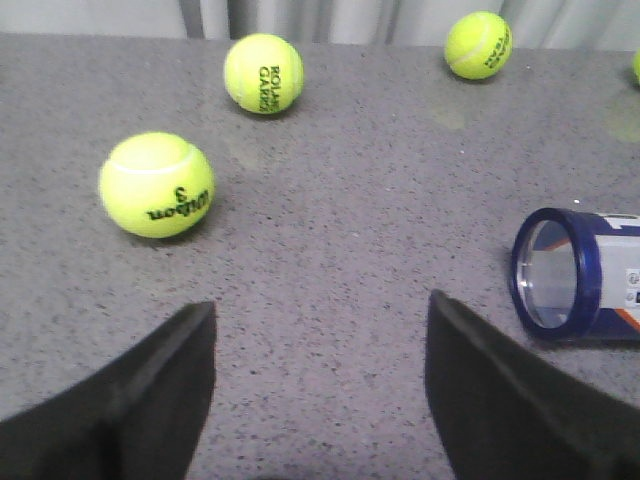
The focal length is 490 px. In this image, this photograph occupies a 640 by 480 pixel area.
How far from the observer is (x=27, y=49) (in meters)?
0.483

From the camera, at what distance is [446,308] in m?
0.108

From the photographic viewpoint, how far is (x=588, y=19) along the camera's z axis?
58.1 centimetres

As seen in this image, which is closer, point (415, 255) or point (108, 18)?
point (415, 255)

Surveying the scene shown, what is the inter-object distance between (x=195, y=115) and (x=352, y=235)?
186mm

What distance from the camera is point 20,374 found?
0.845 feet

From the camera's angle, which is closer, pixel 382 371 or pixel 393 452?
pixel 393 452

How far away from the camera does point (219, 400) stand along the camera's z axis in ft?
0.845

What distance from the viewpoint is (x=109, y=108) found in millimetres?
426

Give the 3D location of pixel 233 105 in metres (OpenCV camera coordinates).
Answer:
(-0.080, -0.102, 0.448)

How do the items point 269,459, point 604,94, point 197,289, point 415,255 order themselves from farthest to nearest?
point 604,94
point 415,255
point 197,289
point 269,459

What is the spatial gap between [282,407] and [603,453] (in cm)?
21.8

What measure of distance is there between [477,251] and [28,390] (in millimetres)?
287

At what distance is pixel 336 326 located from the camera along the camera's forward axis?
29.6cm

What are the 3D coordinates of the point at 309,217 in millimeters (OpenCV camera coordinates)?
(-8, 0, 358)

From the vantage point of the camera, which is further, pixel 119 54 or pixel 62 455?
pixel 119 54

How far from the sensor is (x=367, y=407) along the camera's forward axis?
26.4 centimetres

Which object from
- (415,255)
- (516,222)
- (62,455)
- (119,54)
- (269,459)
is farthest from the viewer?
(119,54)

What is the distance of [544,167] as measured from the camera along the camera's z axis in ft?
1.406

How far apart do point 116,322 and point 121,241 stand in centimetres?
6.3

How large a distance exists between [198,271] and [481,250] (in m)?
0.198

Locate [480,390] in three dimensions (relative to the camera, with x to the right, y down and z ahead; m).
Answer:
(0.029, 0.031, 0.089)

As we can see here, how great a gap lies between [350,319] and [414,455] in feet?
0.271
